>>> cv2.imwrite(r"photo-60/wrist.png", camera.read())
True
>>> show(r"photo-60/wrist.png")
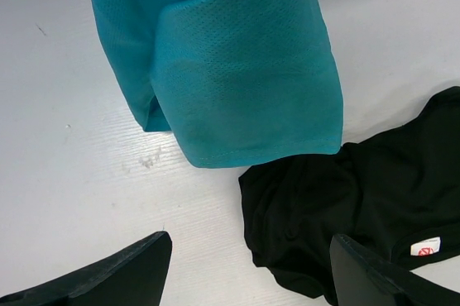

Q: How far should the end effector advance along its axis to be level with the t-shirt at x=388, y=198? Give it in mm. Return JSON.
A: {"value_mm": 126}
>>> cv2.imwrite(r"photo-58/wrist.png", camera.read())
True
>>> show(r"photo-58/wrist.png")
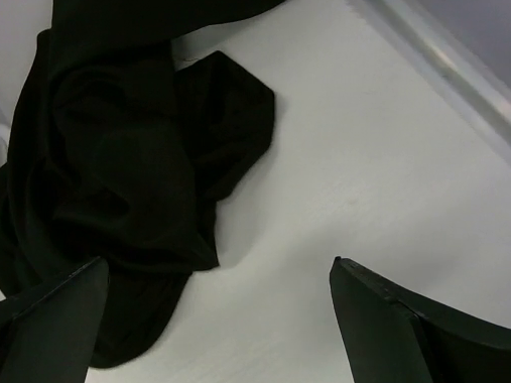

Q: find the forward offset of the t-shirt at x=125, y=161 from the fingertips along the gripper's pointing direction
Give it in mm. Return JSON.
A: {"value_mm": 92}
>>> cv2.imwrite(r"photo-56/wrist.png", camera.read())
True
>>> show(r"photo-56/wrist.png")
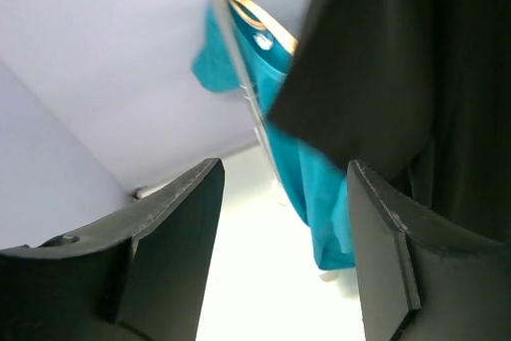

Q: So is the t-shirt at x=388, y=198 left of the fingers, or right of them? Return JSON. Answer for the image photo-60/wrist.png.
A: {"value": "right"}
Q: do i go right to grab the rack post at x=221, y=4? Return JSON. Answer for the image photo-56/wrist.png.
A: {"value": false}
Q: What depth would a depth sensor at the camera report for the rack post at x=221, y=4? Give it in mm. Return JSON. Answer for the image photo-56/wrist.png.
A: {"value_mm": 477}
